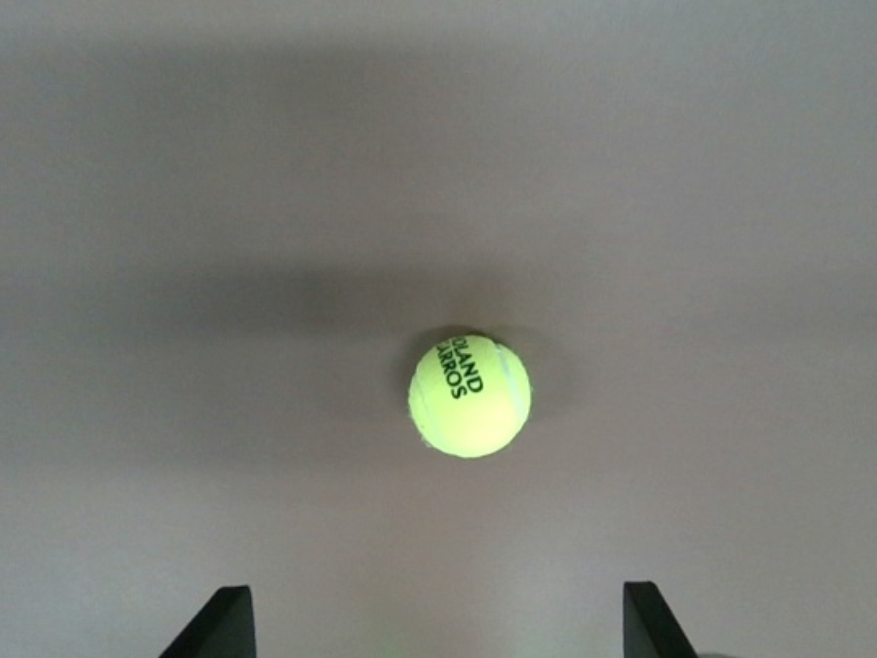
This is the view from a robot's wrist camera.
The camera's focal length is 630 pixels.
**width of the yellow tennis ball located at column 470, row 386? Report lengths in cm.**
6.4 centimeters

